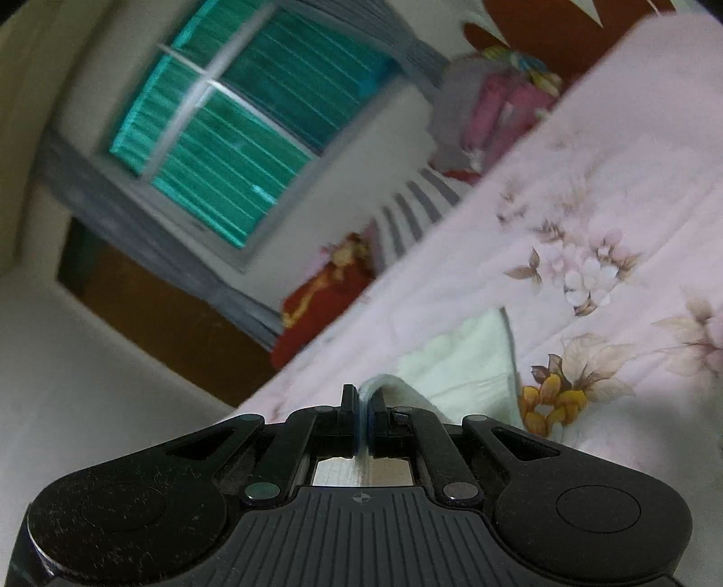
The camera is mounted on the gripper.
(1) Which object, the point at (339, 440) or the point at (558, 132), has more distance to the camera?
Solution: The point at (558, 132).
(2) I want to know how far the point at (140, 426) is from the camera.
Solution: 2.06 m.
(3) Figure out whether the point at (178, 323) or the point at (371, 78) is nearer the camera.
Solution: The point at (371, 78).
(4) The point at (558, 132) from the point at (314, 183), distance?
Solution: 1.59 m.
(5) Estimate depth: the point at (117, 336).
Solution: 2.29 m.
